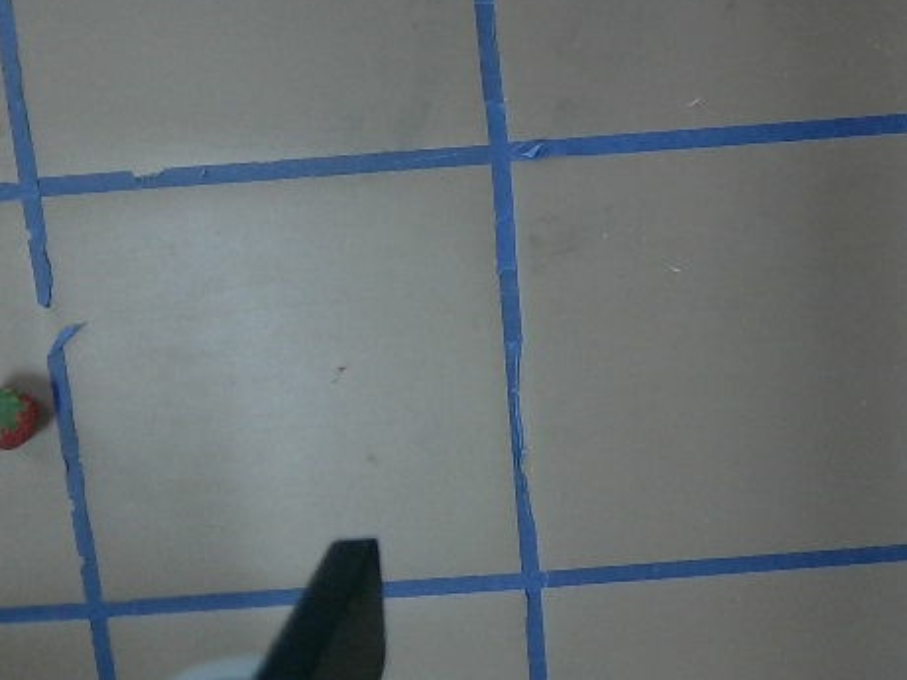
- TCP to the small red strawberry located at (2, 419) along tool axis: 29.2 centimeters
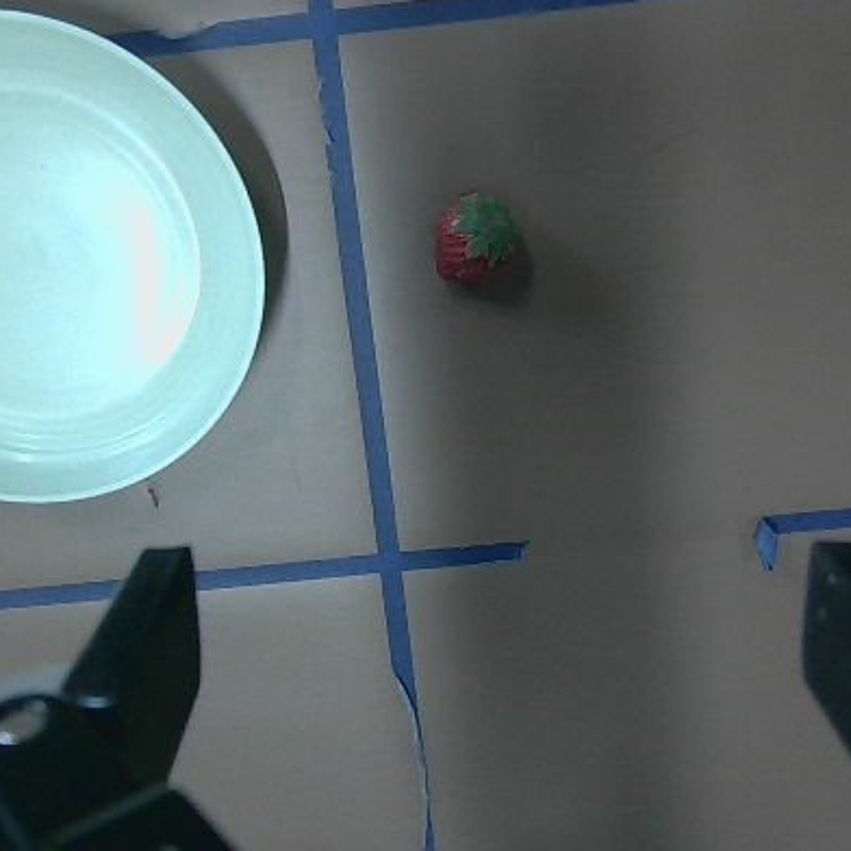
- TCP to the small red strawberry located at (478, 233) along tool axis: 23.6 centimeters
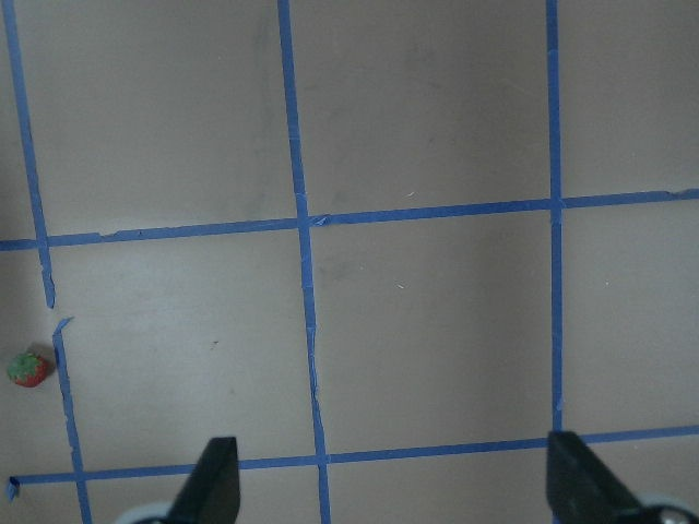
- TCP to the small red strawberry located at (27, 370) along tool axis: 29.1 centimeters
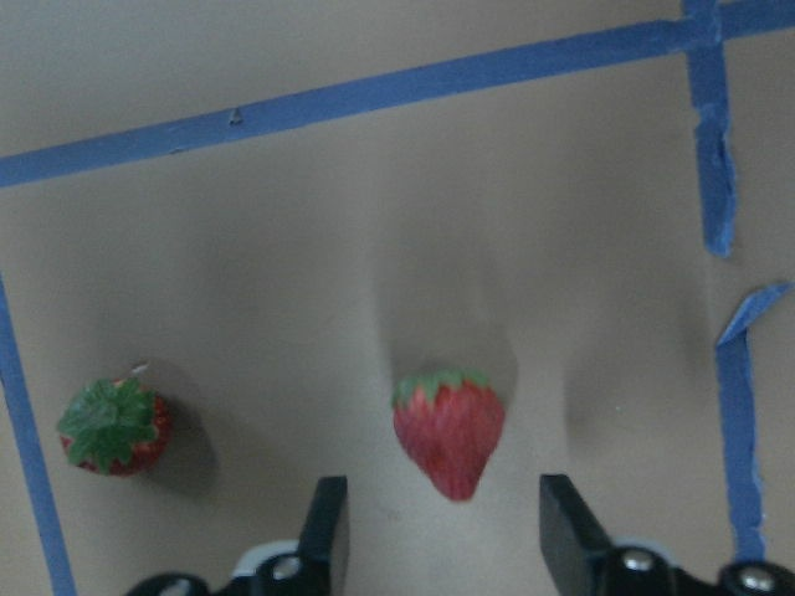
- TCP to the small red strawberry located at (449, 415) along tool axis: 0.9 centimeters
